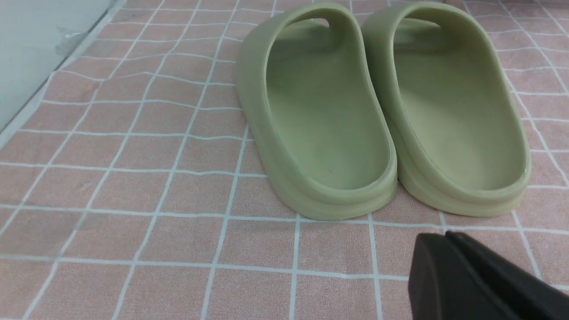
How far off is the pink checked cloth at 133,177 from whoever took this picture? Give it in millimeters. I'd estimate 296 mm.
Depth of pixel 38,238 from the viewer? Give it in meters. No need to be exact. Around 0.26 m.
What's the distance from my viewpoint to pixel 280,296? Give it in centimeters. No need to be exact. It's roughly 23 cm from the lens.
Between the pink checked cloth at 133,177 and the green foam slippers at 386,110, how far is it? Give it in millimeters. I'd say 194 mm.
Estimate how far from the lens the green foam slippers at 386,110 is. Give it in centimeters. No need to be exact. 30 cm from the camera.
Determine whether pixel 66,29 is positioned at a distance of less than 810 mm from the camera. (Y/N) Y.
